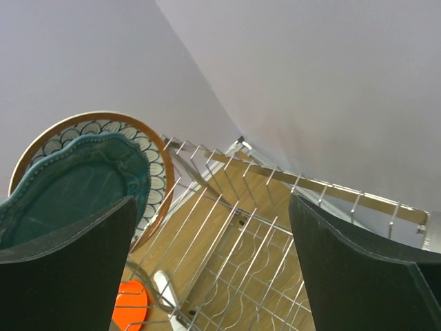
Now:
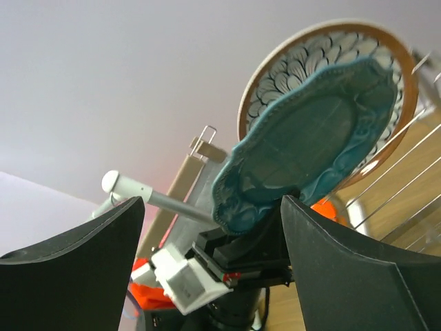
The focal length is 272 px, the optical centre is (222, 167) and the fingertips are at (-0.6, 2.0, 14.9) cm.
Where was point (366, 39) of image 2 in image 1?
[128, 127]
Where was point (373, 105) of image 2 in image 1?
[134, 171]
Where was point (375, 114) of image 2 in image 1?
[138, 179]
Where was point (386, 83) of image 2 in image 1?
[137, 152]
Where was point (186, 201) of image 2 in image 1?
out of view
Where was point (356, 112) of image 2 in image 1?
[124, 178]
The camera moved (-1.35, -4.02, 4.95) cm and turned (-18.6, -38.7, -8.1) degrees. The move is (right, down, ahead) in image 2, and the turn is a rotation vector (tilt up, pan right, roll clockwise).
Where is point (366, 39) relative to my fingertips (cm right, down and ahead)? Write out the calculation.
Same point in image 1: (128, 127)
Lens distortion: small, but the point shifts too little to triangulate reliably
Depth ~ 27.2 cm
Right of the camera ~ 14.7 cm
Down from the camera ~ -12.9 cm
From the fingertips = (right, down, depth) - fingertips = (14.7, -12.9, 27.2) - (-0.6, 2.0, 14.9) = (15.3, -14.9, 12.3) cm
Between the fingers? no
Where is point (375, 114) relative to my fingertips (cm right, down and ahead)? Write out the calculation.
Same point in image 1: (138, 179)
Lens distortion: small, but the point shifts too little to triangulate reliably
Depth ~ 25.8 cm
Right of the camera ~ 14.8 cm
Down from the camera ~ -5.1 cm
From the fingertips = (right, down, depth) - fingertips = (14.8, -5.1, 25.8) - (-0.6, 2.0, 14.9) = (15.4, -7.1, 10.9) cm
Between the fingers? no
